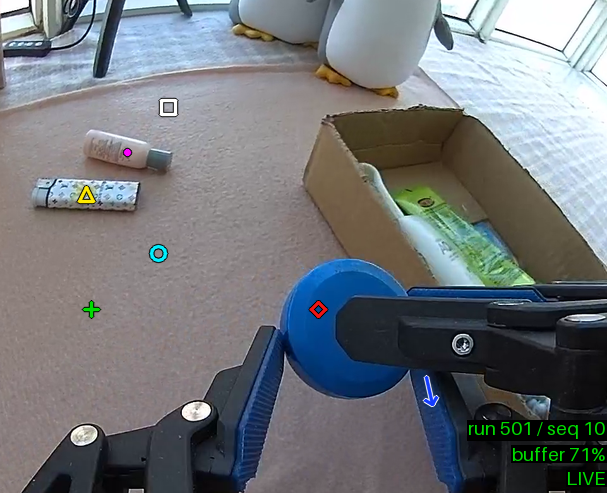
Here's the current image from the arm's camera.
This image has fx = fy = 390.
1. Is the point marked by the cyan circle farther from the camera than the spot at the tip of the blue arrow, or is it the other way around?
The point marked by the cyan circle.
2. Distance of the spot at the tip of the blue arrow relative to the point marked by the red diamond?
Around 5.0 centimetres.
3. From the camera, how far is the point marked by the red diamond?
Around 12.5 centimetres.
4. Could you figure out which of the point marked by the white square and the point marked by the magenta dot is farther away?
The point marked by the white square.
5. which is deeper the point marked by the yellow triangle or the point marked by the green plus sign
The point marked by the yellow triangle.
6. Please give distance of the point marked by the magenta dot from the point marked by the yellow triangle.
Around 4.6 centimetres.
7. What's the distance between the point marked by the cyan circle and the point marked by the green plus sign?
Around 5.8 centimetres.
